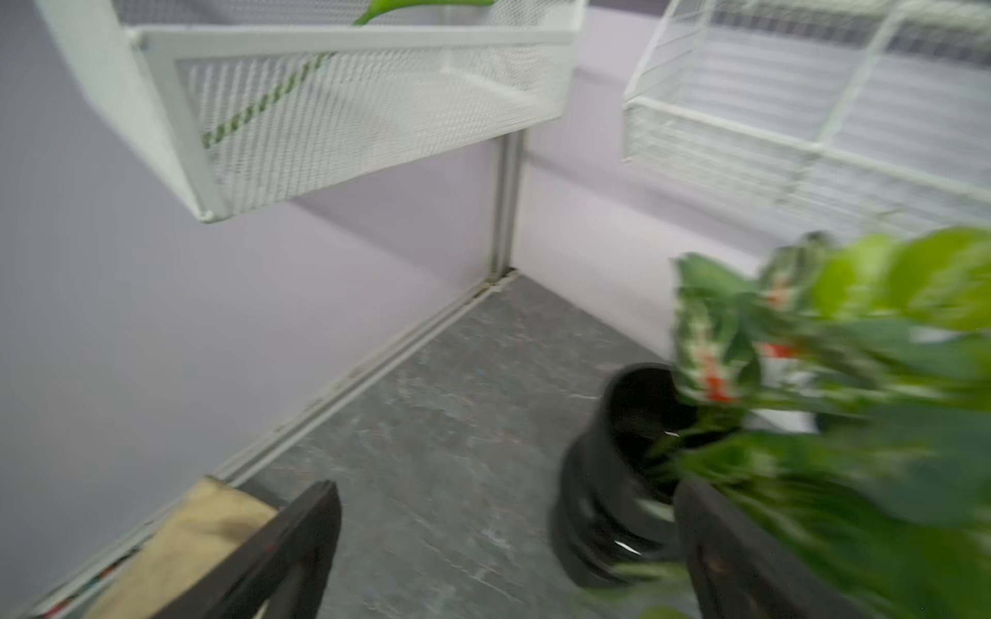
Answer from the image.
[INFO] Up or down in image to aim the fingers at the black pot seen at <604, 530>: down
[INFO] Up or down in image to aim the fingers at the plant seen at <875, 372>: up
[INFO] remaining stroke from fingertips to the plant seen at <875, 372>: 4.0 centimetres
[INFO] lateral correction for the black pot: right
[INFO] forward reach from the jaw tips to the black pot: 8.9 centimetres
